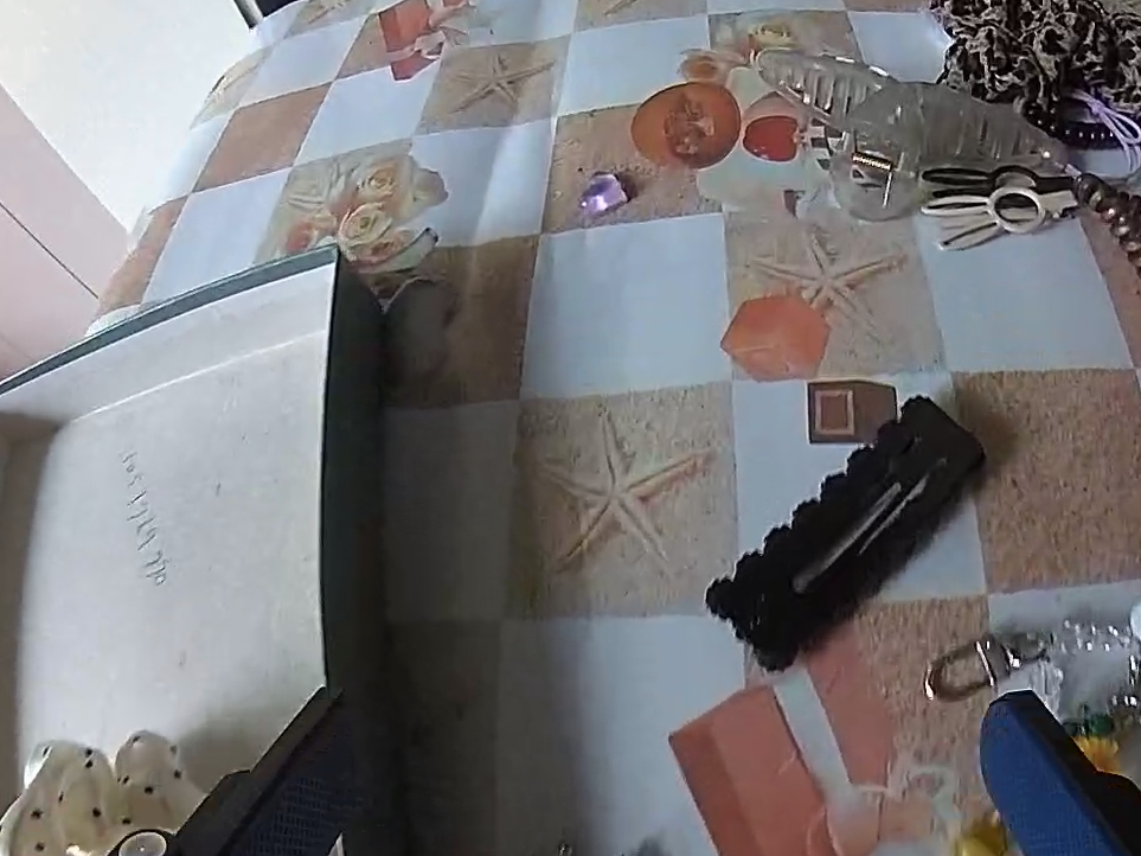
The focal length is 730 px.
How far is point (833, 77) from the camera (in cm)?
21.7
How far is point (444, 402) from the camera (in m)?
0.211
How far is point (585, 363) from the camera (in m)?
0.211
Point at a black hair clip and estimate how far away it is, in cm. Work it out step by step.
Location: (847, 537)
Opposite edges: (816, 496), (890, 574)
Size in the image = sqrt((890 - 816)^2 + (574 - 496)^2) = 108 px
True size: about 2.7 cm
Distance from the camera = focal length * true size / size in the image = 730 * 2.7 / 108 = 18.3 cm
